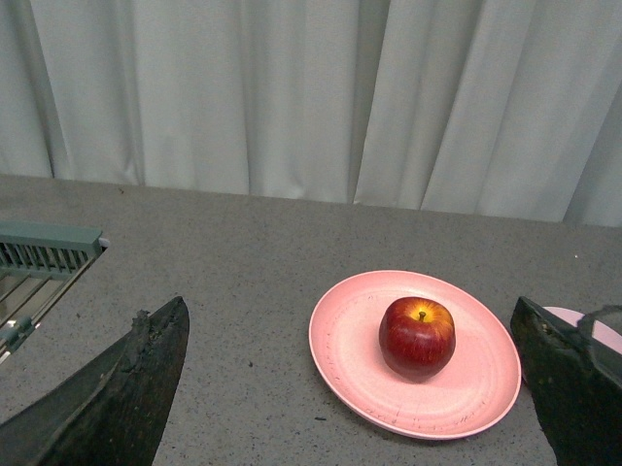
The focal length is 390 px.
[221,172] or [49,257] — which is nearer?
[49,257]

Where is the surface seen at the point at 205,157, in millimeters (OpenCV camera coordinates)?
(-194, -150, 718)

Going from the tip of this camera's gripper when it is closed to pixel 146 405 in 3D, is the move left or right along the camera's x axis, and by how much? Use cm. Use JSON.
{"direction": "left", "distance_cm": 4.4}

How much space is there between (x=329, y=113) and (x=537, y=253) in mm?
420

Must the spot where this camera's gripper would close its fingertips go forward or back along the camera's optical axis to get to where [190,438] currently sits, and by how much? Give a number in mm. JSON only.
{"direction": "forward", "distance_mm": 249}

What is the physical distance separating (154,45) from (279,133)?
241mm

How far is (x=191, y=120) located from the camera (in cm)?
68.0

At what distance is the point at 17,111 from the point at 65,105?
98mm

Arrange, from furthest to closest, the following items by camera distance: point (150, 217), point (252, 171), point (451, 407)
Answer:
1. point (252, 171)
2. point (150, 217)
3. point (451, 407)

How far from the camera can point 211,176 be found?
739 millimetres

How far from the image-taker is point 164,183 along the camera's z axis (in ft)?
2.492

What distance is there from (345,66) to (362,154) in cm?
14.9

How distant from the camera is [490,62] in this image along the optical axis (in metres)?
0.578

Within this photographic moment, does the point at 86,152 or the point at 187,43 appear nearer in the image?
the point at 187,43

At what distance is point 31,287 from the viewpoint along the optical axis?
1.907 ft

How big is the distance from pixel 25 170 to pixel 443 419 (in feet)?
2.815

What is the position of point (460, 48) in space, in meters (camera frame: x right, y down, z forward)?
(0.228, -0.291, 0.586)

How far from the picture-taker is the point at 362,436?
1.186 feet

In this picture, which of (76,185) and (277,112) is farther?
(76,185)

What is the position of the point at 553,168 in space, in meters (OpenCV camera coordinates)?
(0.422, -0.122, 0.667)

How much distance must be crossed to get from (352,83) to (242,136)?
0.690 ft

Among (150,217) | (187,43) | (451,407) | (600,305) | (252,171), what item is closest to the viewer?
(451,407)

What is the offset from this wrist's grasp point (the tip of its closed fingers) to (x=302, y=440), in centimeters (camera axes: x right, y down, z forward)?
(-1.7, 16.7, 25.3)

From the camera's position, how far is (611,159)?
2.212 ft

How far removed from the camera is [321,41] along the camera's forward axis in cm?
59.0

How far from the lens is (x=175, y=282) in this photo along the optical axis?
532 millimetres

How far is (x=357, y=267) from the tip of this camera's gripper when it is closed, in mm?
482
